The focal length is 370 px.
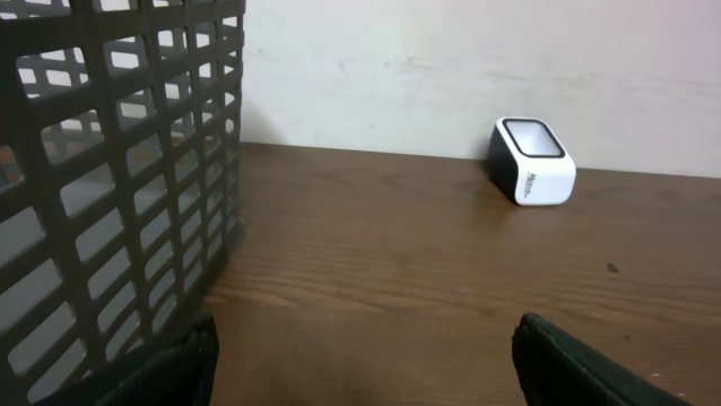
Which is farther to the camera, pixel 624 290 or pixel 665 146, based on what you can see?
pixel 665 146

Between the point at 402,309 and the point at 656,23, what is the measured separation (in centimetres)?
56.4

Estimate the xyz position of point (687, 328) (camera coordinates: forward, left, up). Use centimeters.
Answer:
(33.3, -30.2, -11.6)

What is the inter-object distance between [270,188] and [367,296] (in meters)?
0.227

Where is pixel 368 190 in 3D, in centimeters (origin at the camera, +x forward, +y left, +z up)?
(50.8, -1.2, 1.7)

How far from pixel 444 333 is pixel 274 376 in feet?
0.462

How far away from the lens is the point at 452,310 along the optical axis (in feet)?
1.080

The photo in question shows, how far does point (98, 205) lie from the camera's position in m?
0.157

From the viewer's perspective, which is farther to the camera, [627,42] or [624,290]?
[627,42]

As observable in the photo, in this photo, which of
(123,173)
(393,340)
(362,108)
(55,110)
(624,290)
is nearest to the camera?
(55,110)

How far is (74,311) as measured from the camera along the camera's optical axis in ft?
0.500

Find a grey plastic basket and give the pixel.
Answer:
[102, 181]

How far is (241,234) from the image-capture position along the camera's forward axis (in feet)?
1.309

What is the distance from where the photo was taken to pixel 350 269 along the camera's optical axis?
0.366 meters

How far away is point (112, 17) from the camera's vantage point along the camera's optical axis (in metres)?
0.143

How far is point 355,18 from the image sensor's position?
0.524m

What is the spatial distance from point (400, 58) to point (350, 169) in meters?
0.183

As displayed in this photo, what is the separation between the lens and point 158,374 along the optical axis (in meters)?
0.070
